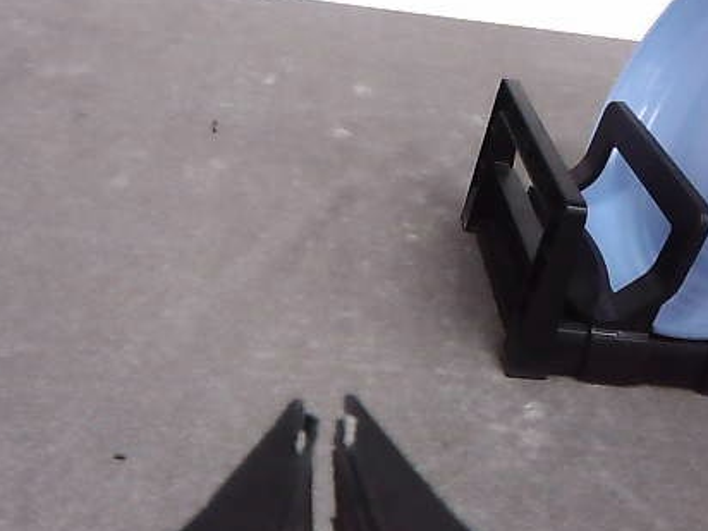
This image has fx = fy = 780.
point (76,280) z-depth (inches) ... 12.8
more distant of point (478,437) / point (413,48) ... point (413,48)
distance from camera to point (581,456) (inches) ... 11.4
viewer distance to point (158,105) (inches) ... 18.8
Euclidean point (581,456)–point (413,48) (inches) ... 16.8
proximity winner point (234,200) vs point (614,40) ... point (234,200)
